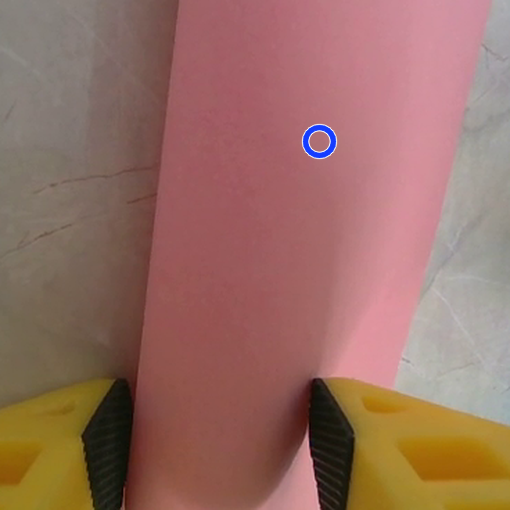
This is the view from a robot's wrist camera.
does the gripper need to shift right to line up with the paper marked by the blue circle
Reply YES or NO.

YES

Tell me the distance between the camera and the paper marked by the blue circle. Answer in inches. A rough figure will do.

~3 in

